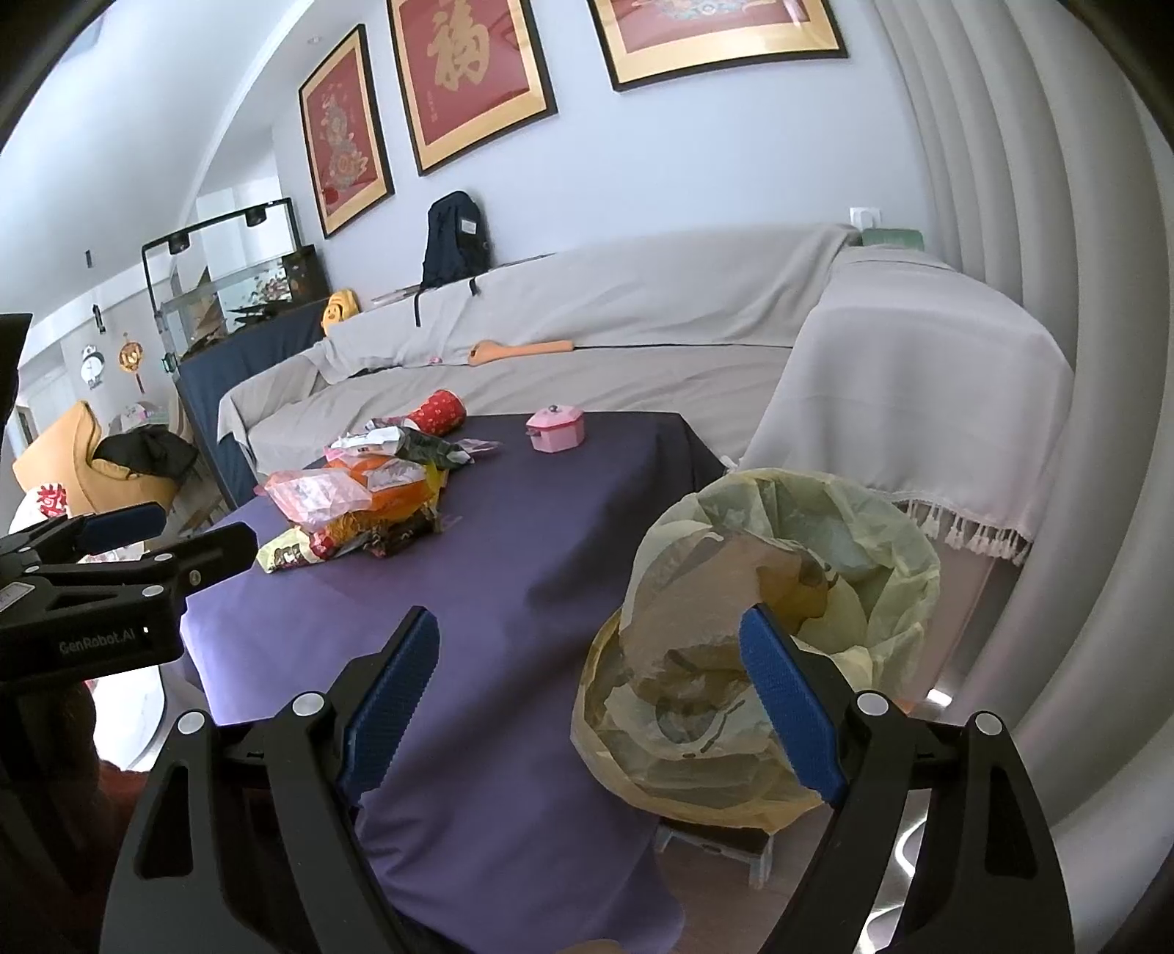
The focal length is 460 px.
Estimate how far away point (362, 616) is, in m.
0.30
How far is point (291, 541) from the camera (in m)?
0.38
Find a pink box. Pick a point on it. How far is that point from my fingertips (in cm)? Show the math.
Where the fingertips would meet: pixel (591, 618), depth ≈ 12.9 cm
Pink box: pixel (556, 428), depth ≈ 51.3 cm
Ahead = object depth - fingertip depth = 51.3 - 12.9 = 38.4 cm
Right of the fingertips ≈ -3.6 cm
Down from the fingertips ≈ -10.9 cm
Distance = √(ahead² + right² + down²) = √(38.4² + (-3.6)² + (-10.9)²) = 40.1 cm
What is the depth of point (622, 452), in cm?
49.2
